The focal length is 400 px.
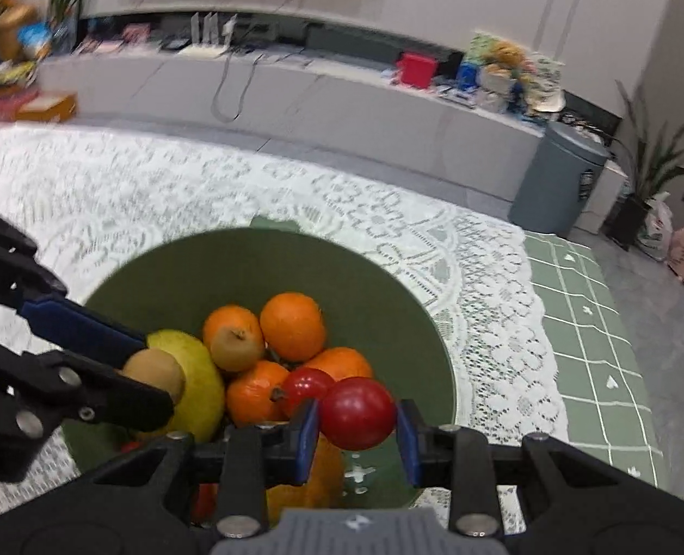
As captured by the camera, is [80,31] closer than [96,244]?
No

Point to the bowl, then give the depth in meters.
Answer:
[235, 267], 0.258 meters

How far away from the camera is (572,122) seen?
142.4 cm

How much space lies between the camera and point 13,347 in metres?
0.238

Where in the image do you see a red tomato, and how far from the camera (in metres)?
(357, 411), 0.137 metres

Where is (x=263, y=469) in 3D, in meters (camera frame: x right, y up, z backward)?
(-0.017, -0.040, -0.078)

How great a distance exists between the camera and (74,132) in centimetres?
52.9

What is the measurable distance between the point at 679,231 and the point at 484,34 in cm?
126.0

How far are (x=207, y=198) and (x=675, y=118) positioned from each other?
1937 mm

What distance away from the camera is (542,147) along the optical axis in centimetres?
123.4

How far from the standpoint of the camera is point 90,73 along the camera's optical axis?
1477mm

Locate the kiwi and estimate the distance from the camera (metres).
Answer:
(154, 372), 0.140 metres

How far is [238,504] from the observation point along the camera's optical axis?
6.1 cm

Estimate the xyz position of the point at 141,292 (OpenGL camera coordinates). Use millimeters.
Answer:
(-119, -7, -222)

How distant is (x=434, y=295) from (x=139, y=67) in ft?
5.642

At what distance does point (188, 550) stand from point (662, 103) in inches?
80.13

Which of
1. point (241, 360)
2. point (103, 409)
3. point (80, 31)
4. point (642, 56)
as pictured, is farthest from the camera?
point (80, 31)

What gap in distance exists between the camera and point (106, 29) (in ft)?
5.323

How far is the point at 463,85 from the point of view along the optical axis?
1.500 m

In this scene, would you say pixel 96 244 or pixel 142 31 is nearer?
pixel 96 244

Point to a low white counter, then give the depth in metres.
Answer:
[257, 93], 1.458 metres
